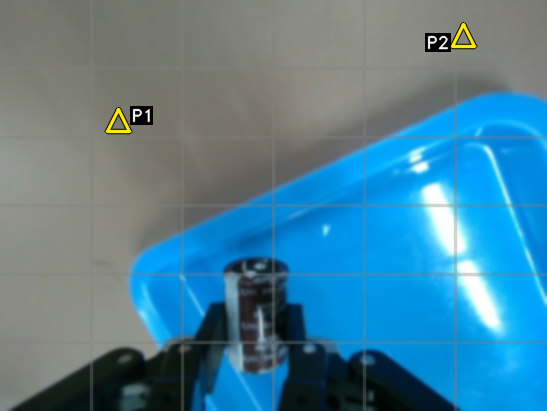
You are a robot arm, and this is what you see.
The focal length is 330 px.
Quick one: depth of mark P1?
220 mm
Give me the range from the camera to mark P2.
169 mm
